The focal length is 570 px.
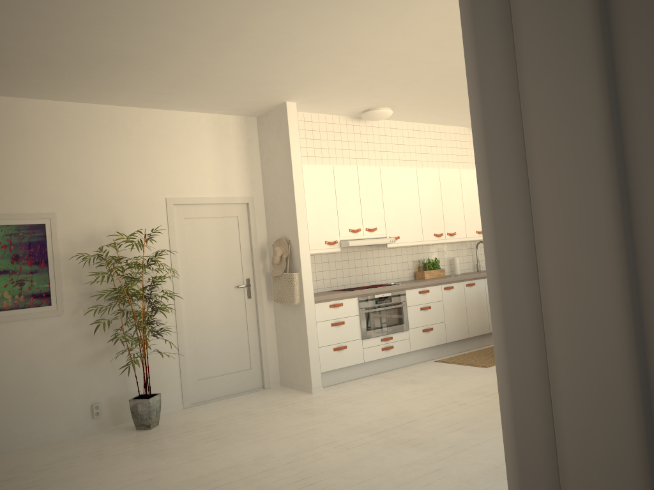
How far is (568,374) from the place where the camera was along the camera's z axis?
508 mm

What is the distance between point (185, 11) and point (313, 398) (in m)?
3.53

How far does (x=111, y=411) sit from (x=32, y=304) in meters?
1.16

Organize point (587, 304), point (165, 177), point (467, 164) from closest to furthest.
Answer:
1. point (587, 304)
2. point (165, 177)
3. point (467, 164)

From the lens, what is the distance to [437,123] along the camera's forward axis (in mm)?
7244

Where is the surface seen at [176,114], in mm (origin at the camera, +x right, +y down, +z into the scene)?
(-1487, -1250, 5599)

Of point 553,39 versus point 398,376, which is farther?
point 398,376

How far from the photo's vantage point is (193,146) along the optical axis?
18.6 ft

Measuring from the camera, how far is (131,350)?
190 inches

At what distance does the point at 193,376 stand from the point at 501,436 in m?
3.00

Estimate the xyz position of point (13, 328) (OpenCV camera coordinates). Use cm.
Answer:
(-257, 72, 463)

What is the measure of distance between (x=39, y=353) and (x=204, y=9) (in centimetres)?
314

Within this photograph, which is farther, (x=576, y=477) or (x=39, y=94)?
(x=39, y=94)

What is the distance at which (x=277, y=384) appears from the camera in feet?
19.7

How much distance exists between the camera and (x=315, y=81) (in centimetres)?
508

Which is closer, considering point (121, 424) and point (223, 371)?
point (121, 424)

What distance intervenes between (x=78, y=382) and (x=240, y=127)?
294cm

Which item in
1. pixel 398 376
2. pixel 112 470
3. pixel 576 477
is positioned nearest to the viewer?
pixel 576 477

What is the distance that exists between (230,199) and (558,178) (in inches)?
217

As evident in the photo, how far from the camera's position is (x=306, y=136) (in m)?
6.09

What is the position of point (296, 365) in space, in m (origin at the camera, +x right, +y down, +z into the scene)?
(-0.31, 1.27, 5.75)

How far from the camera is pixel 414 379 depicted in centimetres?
576

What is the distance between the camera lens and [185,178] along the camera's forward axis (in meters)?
5.60
